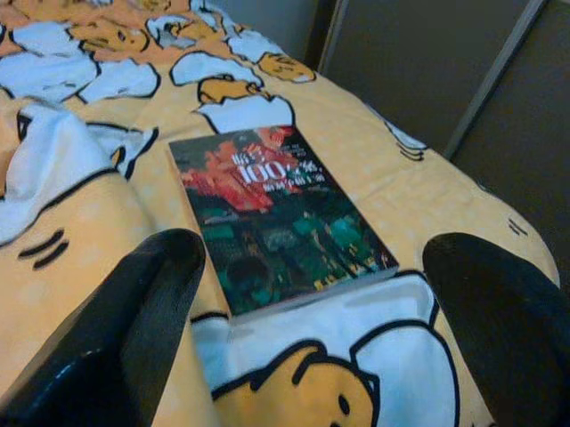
From the lens, the spot at x=139, y=92 is about 0.436 m away.
Comparing how far the spot at x=94, y=258 and the spot at x=380, y=388 are from the camera, the farther is the spot at x=380, y=388.
The spot at x=237, y=137 sits 0.385 m from the camera.
In the real scene, the spot at x=325, y=89 and the spot at x=139, y=92 are separated by 0.288 m, point to point.
Seen from the camera, of the spot at x=317, y=203 and the spot at x=483, y=283 the further one is the spot at x=317, y=203.
A straight line from the spot at x=483, y=283 to the spot at x=380, y=388 would be 0.195 m long.
Relative to the camera, the spot at x=325, y=89 sits at a depth of 0.585 m.
Taking depth into account, the spot at x=237, y=137 and the spot at x=94, y=258 are 0.229 m apart.
